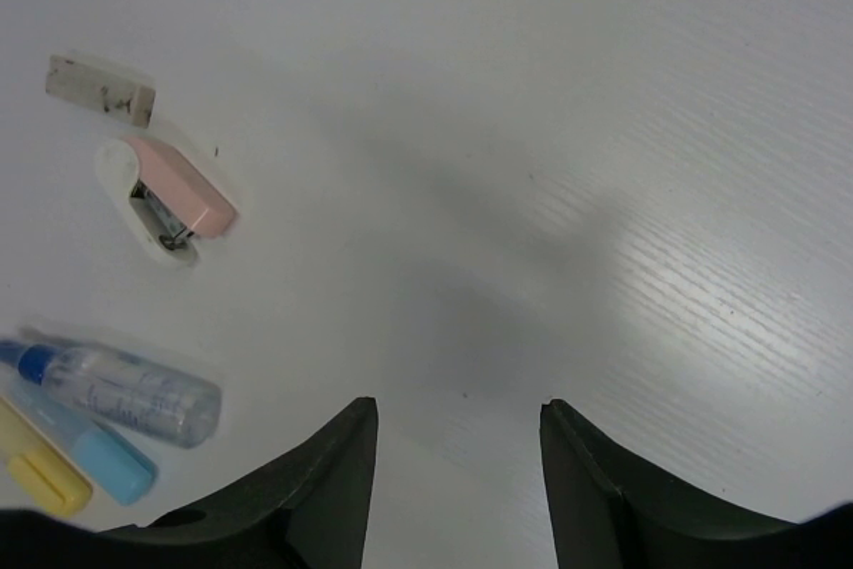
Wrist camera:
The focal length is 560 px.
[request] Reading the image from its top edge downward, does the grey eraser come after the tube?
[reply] no
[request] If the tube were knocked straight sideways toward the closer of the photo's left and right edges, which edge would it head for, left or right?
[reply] left
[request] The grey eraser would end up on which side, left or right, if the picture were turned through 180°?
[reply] right
